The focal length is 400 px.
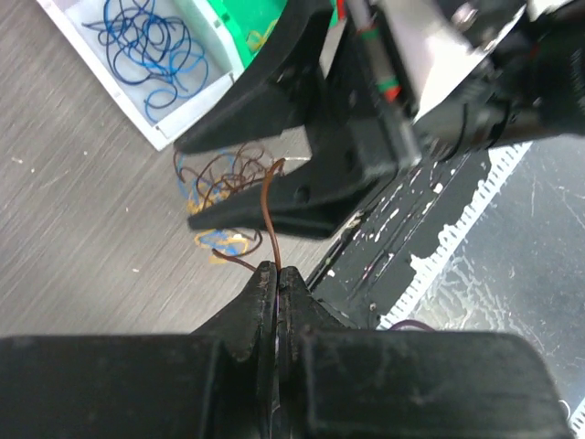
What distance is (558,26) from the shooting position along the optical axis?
0.512 ft

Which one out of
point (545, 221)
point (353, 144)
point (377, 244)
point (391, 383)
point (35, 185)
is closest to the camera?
point (391, 383)

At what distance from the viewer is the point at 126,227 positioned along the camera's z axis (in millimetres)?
434

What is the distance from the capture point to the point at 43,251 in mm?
416

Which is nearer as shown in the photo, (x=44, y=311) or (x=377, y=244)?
(x=44, y=311)

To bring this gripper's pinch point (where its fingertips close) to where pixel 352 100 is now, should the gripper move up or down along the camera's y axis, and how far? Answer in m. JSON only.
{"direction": "up", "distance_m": 0.067}

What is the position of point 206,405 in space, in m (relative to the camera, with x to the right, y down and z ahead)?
(-0.008, 0.018, 0.038)

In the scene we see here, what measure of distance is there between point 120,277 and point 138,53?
24.4cm

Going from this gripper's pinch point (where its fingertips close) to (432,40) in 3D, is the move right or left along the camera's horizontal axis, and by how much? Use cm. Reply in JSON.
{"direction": "right", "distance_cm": 5.0}

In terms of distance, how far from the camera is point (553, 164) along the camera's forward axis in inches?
21.70

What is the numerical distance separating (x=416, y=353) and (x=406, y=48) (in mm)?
124

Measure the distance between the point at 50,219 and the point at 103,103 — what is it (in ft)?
0.446

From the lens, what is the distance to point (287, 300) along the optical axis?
103mm

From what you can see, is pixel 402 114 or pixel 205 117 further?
pixel 205 117

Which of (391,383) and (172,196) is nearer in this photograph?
(391,383)

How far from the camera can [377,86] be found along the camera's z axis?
142 mm

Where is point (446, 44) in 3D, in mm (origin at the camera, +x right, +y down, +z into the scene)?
(47, -53, 121)

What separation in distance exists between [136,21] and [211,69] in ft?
0.291

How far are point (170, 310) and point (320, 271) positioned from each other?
0.185 m

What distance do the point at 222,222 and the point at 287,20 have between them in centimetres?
9.8

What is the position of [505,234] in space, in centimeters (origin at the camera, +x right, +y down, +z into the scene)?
(29.1, 2.1, 54.5)

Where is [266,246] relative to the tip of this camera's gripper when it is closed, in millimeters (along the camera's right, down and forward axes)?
(-25, 14, 324)

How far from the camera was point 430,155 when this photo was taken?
0.191m

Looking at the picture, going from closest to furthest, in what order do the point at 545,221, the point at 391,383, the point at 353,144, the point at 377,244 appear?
the point at 391,383 < the point at 353,144 < the point at 377,244 < the point at 545,221

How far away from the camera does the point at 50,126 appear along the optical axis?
40.5cm

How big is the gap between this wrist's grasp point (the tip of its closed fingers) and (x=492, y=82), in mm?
128

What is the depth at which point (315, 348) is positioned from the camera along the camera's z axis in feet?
0.120
